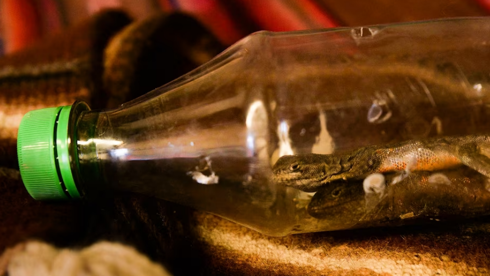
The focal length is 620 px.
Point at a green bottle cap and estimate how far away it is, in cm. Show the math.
Position in the image: (46, 154)
Endpoints: (41, 109), (51, 199)
Size in pixels = √((51 - 41)² + (199 - 109)²) = 91 px
Physical size ≈ 3.0 cm
Depth = focal length × physical size / size in pixels = 620 × 3.0 / 91 = 20.4 cm
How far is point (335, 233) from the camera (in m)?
0.234
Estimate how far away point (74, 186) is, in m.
0.209
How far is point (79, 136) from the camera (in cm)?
21.5
